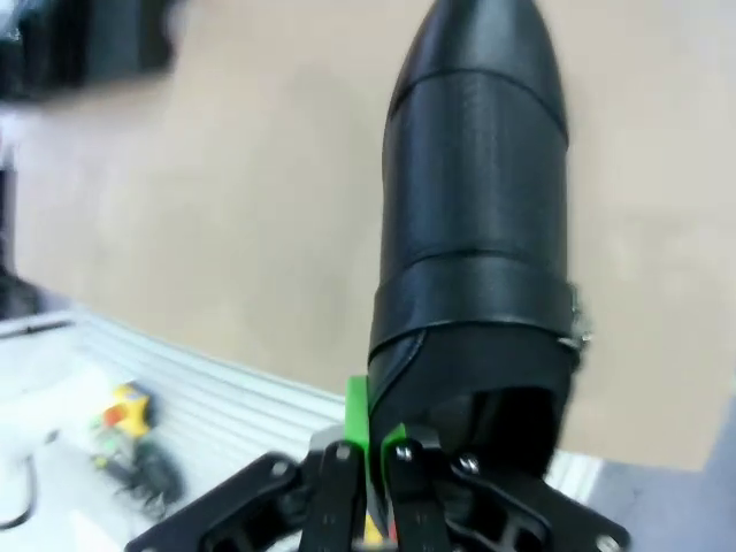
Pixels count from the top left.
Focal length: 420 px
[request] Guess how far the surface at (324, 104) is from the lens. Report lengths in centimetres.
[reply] The camera is 38.0 centimetres from the surface at (324, 104).
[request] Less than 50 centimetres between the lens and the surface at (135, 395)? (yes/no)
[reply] no
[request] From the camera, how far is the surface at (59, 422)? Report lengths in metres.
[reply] The surface at (59, 422) sits about 0.626 metres away.
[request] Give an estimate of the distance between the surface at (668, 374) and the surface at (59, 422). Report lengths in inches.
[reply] approx 37.5 inches
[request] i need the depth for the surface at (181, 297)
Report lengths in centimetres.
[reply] Its depth is about 47.5 centimetres.
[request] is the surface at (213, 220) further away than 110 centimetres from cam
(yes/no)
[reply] no
